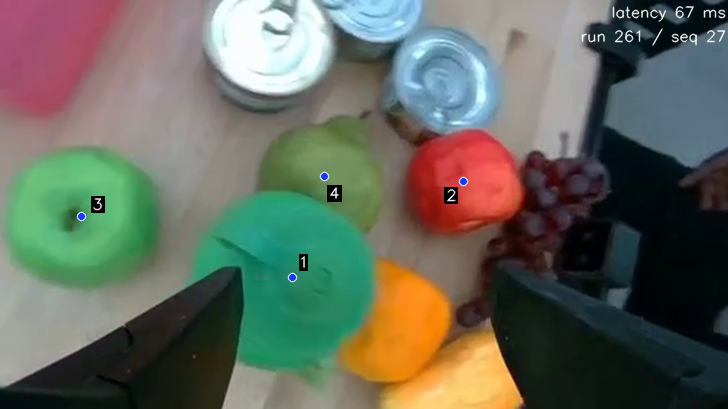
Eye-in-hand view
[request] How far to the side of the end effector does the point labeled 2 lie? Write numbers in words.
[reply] Eight centimetres right
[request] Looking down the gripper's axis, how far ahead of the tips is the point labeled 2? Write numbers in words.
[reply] Eighteen centimetres
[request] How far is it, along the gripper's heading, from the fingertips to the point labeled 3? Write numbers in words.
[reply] Twelve centimetres
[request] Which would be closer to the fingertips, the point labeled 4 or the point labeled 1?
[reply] The point labeled 1
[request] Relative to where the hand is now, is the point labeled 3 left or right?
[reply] Left
